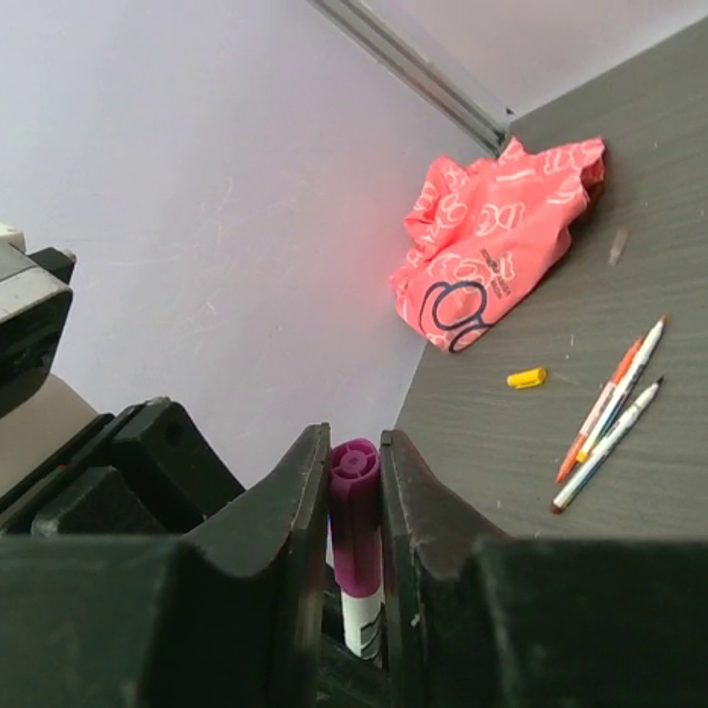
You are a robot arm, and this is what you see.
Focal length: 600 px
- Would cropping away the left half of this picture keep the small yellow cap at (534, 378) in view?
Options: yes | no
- yes
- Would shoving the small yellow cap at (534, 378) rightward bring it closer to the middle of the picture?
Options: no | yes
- no
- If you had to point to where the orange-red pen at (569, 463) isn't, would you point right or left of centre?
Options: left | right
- left
